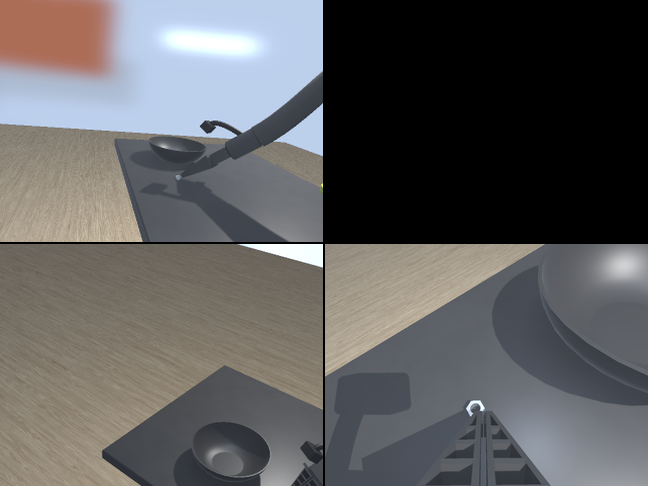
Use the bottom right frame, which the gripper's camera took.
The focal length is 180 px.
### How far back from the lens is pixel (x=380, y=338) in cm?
148.1 centimeters

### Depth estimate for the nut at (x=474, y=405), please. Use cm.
14.4 centimeters

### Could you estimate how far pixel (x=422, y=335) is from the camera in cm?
19.9 centimeters

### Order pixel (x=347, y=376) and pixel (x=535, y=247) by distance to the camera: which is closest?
pixel (x=347, y=376)

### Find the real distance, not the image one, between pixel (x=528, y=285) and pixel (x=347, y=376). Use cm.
23.2 centimeters

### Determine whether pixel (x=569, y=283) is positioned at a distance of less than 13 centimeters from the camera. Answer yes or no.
no

